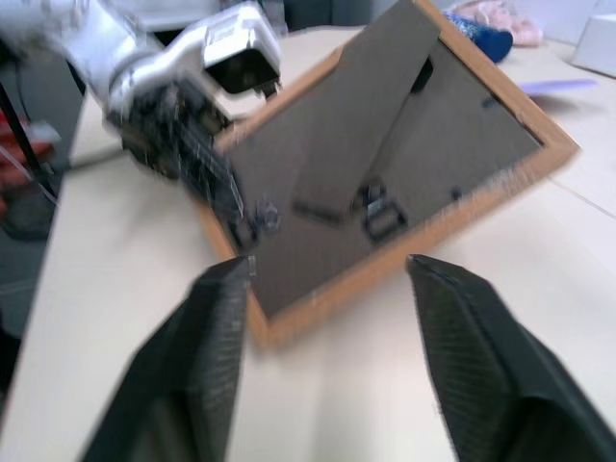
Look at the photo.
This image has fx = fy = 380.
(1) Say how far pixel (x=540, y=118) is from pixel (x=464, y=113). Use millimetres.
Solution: 31
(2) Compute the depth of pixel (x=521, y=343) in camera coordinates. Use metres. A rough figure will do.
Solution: 0.06
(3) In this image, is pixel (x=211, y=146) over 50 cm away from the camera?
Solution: No
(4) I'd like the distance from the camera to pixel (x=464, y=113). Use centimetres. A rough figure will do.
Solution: 18
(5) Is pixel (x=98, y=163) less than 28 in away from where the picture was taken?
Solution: Yes
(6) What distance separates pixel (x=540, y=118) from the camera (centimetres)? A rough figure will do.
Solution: 16
